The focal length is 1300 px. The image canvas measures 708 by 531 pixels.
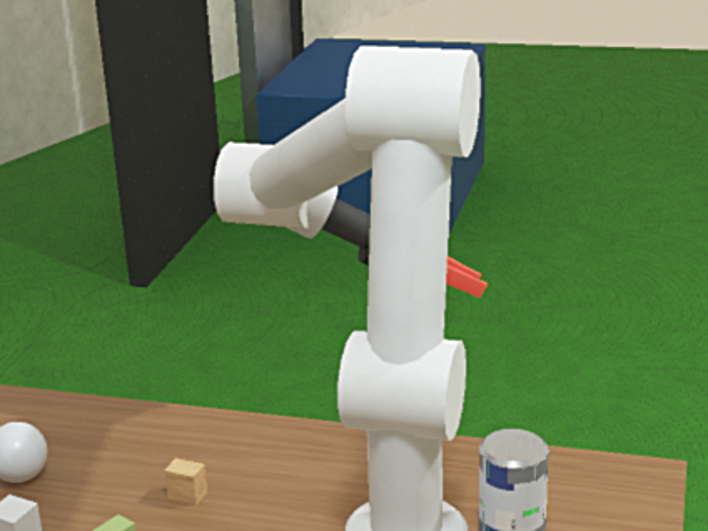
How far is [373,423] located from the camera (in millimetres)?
1195

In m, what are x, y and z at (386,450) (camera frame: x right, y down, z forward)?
(0.030, 0.173, 1.213)

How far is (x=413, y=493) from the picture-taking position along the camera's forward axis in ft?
4.028

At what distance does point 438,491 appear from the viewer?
124.8cm

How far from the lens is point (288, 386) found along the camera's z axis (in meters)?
2.905

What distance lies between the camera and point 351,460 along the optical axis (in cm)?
146.1

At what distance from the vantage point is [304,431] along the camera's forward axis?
1.518 meters

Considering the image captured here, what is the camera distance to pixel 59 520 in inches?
54.11

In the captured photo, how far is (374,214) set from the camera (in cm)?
117.0

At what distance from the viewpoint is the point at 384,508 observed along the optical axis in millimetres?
1243
